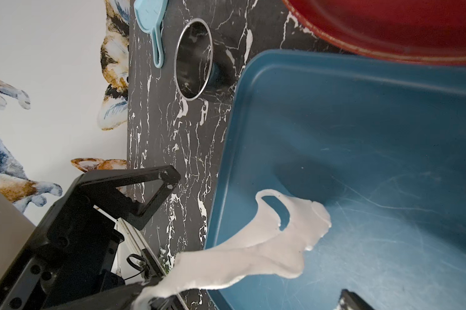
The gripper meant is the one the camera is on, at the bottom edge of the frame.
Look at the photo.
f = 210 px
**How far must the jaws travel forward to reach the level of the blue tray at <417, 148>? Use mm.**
55 mm

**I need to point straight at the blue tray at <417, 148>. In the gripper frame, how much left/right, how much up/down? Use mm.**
right: 101 mm; up: 51 mm

